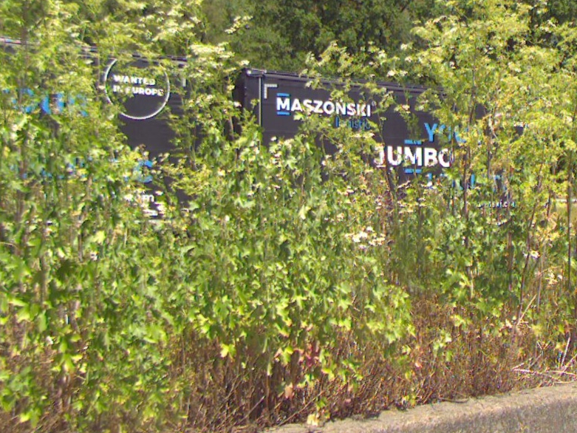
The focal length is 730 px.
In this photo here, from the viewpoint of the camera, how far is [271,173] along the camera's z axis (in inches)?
96.4

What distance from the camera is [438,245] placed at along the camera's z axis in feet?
8.96

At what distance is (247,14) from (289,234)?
0.87 metres

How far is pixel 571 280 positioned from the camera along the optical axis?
3.49 meters

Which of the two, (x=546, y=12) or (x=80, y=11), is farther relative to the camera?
(x=546, y=12)

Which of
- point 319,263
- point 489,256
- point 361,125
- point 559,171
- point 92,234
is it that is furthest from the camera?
point 361,125

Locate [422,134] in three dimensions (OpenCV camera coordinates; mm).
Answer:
(574, -336, 3026)

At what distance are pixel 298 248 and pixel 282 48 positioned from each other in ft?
163

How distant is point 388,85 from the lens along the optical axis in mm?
3050

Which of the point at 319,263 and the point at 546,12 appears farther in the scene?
the point at 546,12

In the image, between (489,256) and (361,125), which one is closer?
(489,256)

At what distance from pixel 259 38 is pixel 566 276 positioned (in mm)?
50498

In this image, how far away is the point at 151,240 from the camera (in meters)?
2.72

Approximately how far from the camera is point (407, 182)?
3204 mm

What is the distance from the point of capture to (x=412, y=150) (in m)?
3.20

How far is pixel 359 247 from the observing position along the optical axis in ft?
10.2

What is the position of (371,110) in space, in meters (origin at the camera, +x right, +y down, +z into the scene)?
(0.39, -0.47, 3.34)

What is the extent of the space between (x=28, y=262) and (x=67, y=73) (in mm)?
731

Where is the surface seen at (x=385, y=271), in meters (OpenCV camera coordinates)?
(0.45, 0.24, 3.29)

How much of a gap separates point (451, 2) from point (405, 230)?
3.64ft

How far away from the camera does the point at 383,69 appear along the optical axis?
308 cm

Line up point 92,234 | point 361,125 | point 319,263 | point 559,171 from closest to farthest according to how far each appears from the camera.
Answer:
1. point 92,234
2. point 319,263
3. point 559,171
4. point 361,125

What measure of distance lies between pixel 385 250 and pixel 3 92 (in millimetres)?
1716
